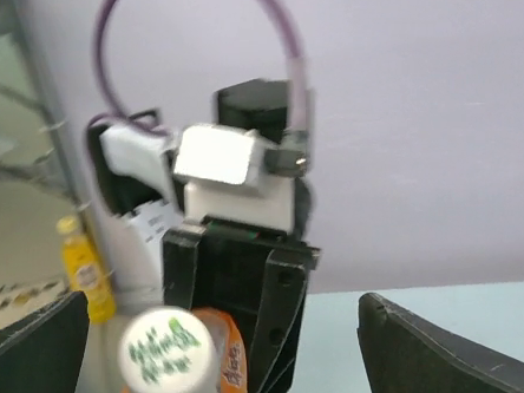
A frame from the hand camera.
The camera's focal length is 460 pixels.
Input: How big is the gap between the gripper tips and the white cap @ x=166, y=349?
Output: 2.4 centimeters from the fingertips.
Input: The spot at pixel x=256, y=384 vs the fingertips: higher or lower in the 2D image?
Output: In the 2D image, the spot at pixel x=256, y=384 appears lower than the fingertips.
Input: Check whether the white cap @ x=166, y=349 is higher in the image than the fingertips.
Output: No.
